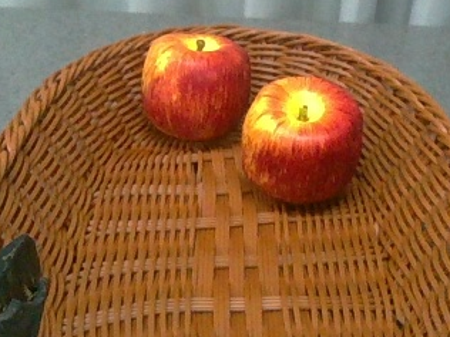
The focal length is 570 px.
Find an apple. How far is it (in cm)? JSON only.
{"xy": [304, 121], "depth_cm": 30.1}
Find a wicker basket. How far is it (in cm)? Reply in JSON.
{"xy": [221, 319], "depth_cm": 26.3}
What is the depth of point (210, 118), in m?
0.353
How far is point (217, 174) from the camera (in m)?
0.358
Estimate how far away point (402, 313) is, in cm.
26.3
